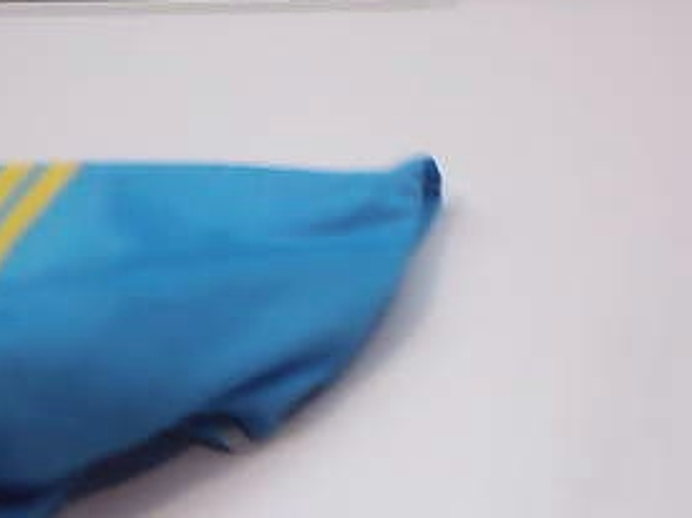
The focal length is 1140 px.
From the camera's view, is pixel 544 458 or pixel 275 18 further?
pixel 275 18

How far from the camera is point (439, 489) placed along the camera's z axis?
327 mm

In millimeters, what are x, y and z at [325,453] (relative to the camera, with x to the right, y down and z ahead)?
(-6, 59, 344)

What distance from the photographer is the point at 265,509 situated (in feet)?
1.083

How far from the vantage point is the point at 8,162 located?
52.3 cm

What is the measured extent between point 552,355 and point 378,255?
0.226 feet

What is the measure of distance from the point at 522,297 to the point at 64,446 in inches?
6.36

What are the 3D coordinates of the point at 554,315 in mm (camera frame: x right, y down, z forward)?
(69, 19, 381)

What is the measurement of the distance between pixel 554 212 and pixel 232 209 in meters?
0.120

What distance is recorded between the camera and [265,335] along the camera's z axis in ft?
1.167

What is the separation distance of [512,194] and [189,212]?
12.3 cm

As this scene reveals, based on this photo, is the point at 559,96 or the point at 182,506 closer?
the point at 182,506

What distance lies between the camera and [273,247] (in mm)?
391

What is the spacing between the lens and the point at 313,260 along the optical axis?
385 millimetres

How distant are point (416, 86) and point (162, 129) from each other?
118mm

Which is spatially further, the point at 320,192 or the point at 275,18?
the point at 275,18

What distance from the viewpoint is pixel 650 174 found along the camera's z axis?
437mm

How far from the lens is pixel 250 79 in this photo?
1.808 ft

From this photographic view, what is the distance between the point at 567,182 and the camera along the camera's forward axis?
17.39 inches

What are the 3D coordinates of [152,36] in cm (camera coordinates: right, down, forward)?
(-10.4, -11.9, 61.0)

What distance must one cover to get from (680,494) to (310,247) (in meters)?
0.145
